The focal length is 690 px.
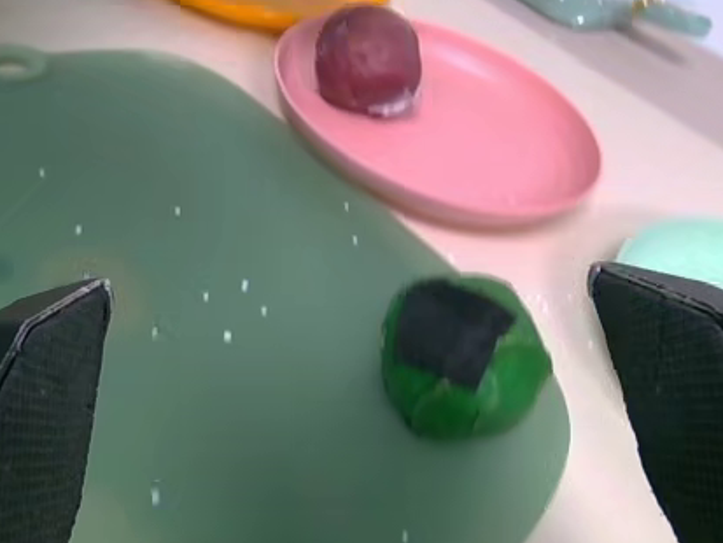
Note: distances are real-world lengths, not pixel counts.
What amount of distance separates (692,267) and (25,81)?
1.144 feet

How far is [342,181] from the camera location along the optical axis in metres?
0.345

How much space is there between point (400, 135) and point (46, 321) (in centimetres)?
33.2

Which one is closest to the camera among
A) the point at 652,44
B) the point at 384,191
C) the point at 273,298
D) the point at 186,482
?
the point at 186,482

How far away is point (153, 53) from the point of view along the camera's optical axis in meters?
0.378

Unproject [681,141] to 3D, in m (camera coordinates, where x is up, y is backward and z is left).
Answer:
(0.093, -0.516, -0.226)

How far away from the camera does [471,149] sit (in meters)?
0.404

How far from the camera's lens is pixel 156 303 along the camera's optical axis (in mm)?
252

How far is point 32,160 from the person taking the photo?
284 mm

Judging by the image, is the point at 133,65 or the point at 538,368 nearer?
the point at 538,368

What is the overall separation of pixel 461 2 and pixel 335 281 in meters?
0.388

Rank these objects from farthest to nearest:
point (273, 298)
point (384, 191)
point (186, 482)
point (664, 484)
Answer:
point (384, 191) → point (273, 298) → point (186, 482) → point (664, 484)

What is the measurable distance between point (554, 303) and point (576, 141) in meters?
0.131

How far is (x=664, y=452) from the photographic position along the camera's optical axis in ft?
0.285

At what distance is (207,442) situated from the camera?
221 millimetres

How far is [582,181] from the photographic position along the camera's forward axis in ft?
1.277

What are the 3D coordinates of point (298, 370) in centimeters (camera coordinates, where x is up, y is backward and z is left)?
(-3.6, -25.2, 2.3)

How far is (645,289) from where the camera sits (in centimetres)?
9.0

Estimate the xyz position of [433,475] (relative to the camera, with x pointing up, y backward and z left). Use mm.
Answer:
(-69, -240, -24)

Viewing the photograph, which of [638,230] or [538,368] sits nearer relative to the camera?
[538,368]

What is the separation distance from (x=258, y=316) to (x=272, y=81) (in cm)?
18.4

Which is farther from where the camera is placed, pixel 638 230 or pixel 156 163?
pixel 638 230

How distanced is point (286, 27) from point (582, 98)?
22.5 cm
